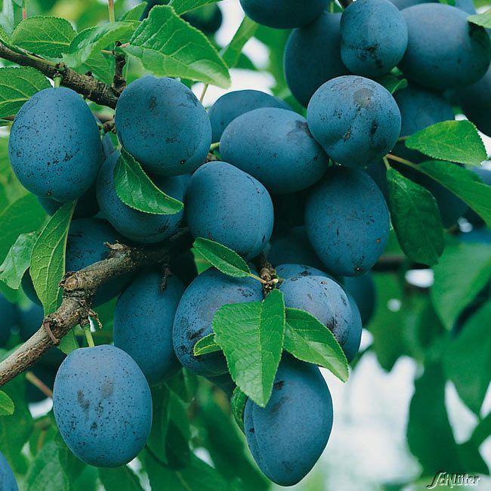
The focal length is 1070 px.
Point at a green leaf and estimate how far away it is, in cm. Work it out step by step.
Location: (252, 343)
Opposite edges: (252, 302), (258, 405)
Size in pixels = √((258 - 252)² + (405 - 302)²) = 103 px
True size ≈ 3.6 cm
Depth = focal length × true size / size in pixels = 1070 × 3.6 / 103 = 37.4 cm
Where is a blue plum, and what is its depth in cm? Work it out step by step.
Location: (291, 423)
Opposite edges: (276, 482), (304, 362)
Size in pixels = √((304 - 276)² + (482 - 362)²) = 123 px
True size ≈ 4.4 cm
Depth = focal length × true size / size in pixels = 1070 × 4.4 / 123 = 38.3 cm
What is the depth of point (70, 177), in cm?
40.1
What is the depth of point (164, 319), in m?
0.423
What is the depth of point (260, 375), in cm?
36.7
